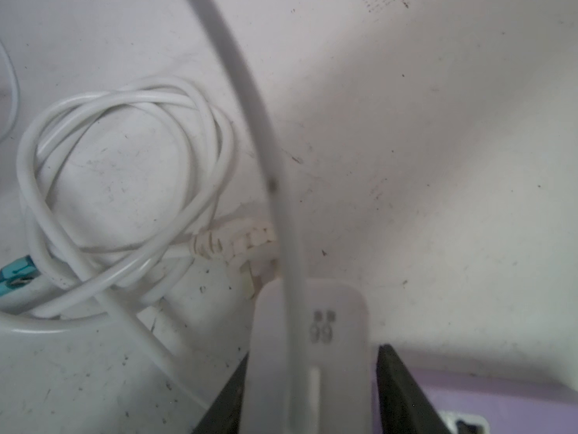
Figure out whether the lilac charger seen at [537, 408] lies left or right of the hand. Reply in plain English.

Relative to my fingers, the lilac charger seen at [537, 408] is on my right.

Report the lilac charger seen at [537, 408]'s offset above or below the gripper's aim line in the gripper's frame. Reply in plain English.

In the wrist camera image, the vertical offset of the lilac charger seen at [537, 408] from the gripper's pointing line is 23mm down.

